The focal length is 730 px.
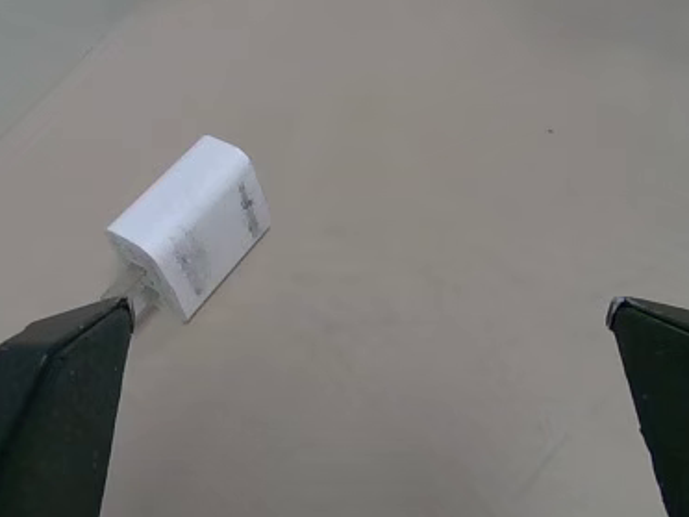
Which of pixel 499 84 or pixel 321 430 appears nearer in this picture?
pixel 321 430

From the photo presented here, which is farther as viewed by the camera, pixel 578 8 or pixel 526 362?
pixel 578 8

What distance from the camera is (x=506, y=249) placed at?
22.3cm

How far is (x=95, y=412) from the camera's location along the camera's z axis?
85 millimetres

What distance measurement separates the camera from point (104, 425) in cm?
8.9

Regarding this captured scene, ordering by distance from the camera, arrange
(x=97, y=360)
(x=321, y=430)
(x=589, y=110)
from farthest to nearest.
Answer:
(x=589, y=110)
(x=321, y=430)
(x=97, y=360)

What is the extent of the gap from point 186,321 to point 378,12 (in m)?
0.159

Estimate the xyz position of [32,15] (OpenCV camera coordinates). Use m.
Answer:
(-0.151, -0.118, 0.346)

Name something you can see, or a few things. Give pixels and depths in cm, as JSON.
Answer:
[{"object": "charger", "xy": [191, 226], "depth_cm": 20.8}]

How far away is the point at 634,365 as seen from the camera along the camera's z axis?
0.329ft

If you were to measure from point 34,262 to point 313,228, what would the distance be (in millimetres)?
98

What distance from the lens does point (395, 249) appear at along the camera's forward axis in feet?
0.750

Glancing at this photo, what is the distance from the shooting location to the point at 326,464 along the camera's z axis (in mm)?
187

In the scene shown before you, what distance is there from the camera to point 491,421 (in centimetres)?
19.0

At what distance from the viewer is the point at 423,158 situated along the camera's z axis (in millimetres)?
249

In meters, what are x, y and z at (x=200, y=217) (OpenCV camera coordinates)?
(-0.042, -0.012, 0.210)

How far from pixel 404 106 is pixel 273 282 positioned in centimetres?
8.5

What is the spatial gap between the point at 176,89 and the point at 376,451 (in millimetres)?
175
